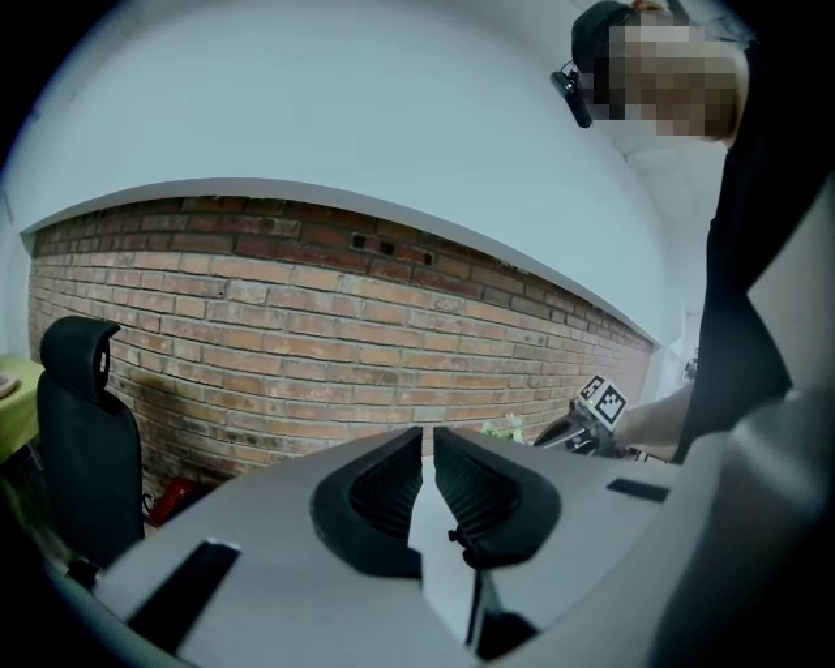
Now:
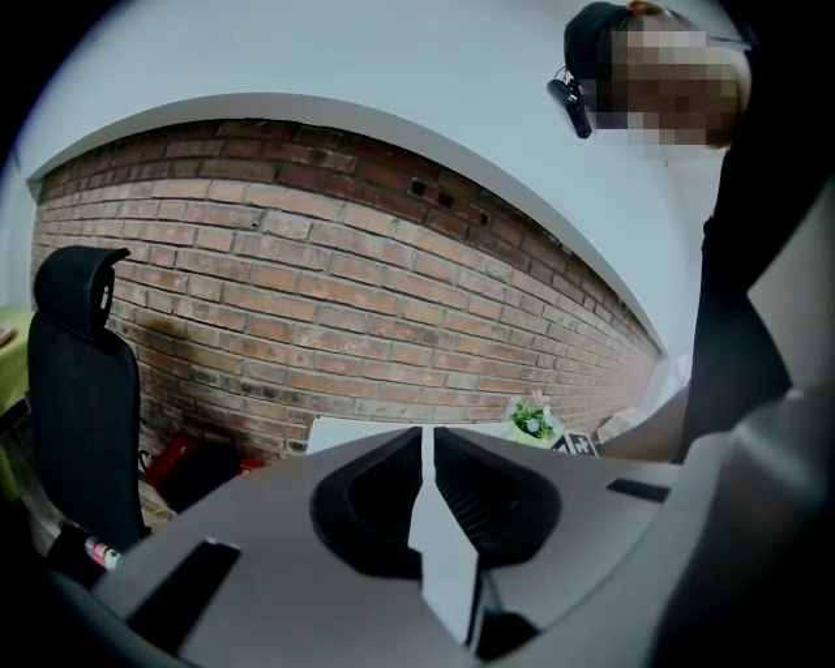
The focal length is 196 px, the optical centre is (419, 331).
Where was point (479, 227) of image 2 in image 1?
[423, 267]
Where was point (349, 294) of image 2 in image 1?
[307, 347]
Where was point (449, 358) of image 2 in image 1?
[412, 394]
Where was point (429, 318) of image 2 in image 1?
[386, 360]
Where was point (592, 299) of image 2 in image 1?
[561, 311]
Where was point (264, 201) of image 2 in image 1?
[226, 271]
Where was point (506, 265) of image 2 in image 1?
[457, 298]
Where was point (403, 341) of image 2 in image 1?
[364, 384]
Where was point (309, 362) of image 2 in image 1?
[281, 410]
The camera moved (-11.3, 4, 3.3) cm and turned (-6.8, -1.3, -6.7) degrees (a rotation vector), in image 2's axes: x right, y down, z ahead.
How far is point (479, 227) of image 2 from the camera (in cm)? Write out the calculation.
In image 1: (423, 267)
Lens distortion: too large to triangulate
Depth ≈ 48.3 cm
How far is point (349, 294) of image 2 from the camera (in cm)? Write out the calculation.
In image 1: (307, 347)
Lens distortion: too large to triangulate
Depth ≈ 43.8 cm
